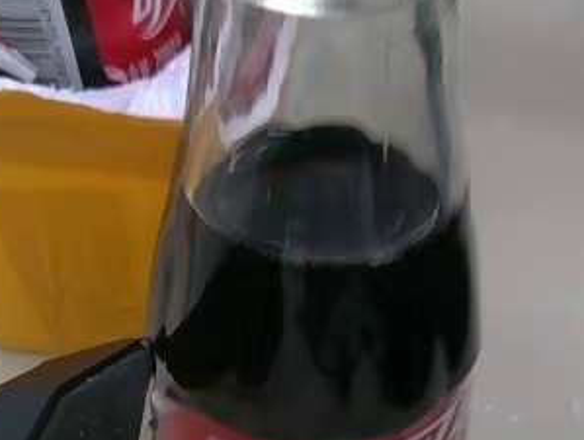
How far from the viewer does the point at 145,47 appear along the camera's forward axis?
0.584 feet

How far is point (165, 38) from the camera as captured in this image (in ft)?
0.59

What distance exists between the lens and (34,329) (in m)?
0.22

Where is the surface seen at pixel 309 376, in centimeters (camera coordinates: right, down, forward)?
(0.2, 2.1, 10.2)

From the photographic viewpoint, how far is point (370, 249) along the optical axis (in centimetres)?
9.7

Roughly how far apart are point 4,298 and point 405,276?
0.14m

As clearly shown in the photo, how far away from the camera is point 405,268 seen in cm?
9.9

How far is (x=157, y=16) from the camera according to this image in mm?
179

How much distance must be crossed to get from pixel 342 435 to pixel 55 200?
0.319 ft

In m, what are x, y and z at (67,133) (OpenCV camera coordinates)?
(-0.045, -0.017, 0.162)

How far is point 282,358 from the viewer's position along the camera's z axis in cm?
10.1

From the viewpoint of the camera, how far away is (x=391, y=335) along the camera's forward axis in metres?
0.10

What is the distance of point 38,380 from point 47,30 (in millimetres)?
109

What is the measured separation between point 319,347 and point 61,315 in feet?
0.43

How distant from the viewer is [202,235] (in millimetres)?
98

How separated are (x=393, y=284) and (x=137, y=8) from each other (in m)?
0.10

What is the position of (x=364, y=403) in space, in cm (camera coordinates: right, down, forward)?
(1.0, 2.6, 10.5)
